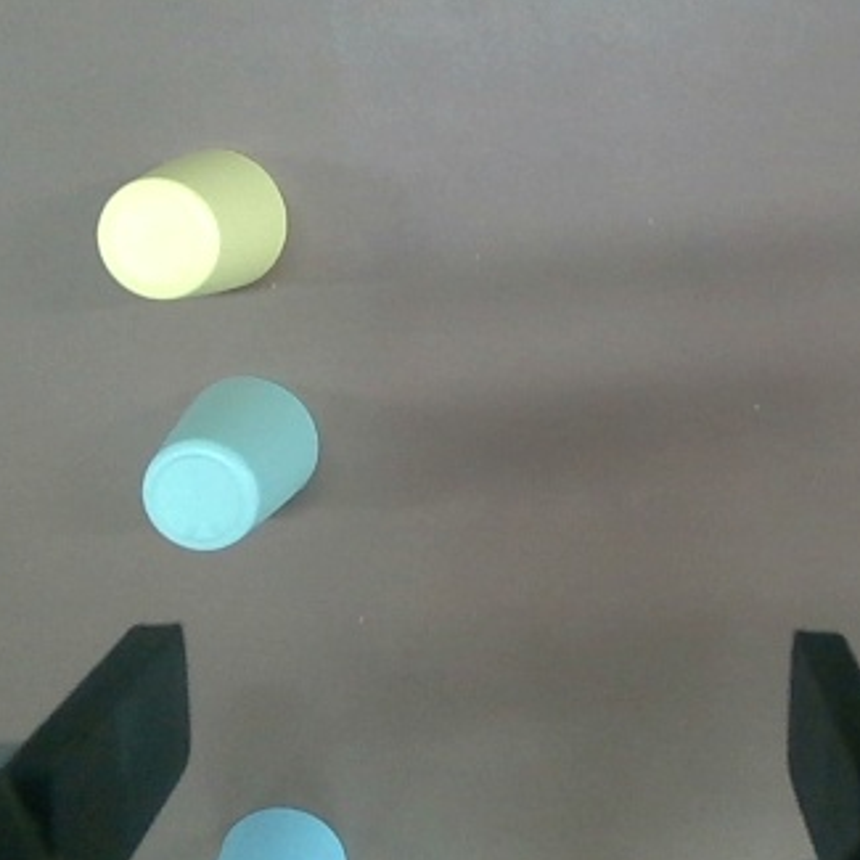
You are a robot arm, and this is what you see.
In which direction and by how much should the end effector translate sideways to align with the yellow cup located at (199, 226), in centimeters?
Left: 15.4 cm.
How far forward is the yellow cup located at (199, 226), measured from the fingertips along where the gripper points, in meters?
0.311 m.
